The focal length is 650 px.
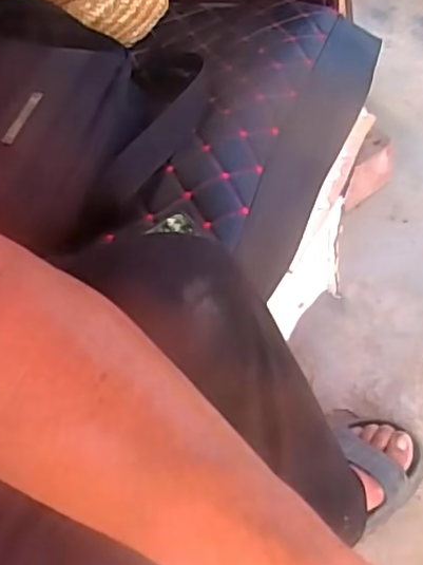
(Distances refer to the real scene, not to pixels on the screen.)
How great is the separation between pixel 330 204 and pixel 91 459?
53.5 centimetres

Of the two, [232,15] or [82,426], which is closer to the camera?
[82,426]

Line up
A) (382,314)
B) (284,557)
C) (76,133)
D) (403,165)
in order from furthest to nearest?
(403,165) → (382,314) → (76,133) → (284,557)

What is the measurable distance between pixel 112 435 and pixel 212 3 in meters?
0.76

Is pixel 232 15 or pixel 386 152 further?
pixel 386 152

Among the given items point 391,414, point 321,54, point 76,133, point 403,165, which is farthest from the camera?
point 403,165

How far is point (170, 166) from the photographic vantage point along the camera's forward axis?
26.26 inches

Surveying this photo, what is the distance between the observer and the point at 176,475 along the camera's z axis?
0.878ft

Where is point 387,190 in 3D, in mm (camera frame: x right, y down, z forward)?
(290, -151, 1053)

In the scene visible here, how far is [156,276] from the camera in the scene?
1.230 feet

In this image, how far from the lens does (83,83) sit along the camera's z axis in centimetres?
68.3

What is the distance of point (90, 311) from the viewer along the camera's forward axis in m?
0.31

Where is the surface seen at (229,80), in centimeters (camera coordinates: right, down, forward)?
(2.0, -22.9, 72.7)

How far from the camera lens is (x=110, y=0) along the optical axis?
766 millimetres

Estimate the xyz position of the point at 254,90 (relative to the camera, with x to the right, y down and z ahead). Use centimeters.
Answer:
(4.8, -21.2, 70.7)

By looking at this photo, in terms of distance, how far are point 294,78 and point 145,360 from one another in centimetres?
52.2

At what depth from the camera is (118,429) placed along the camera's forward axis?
0.914 ft

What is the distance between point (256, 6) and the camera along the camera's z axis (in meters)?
0.84

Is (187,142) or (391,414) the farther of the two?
(391,414)

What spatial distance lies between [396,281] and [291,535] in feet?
2.50

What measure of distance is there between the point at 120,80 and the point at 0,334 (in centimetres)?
45.9

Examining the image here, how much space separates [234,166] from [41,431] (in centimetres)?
42.7

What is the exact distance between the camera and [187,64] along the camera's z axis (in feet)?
2.58
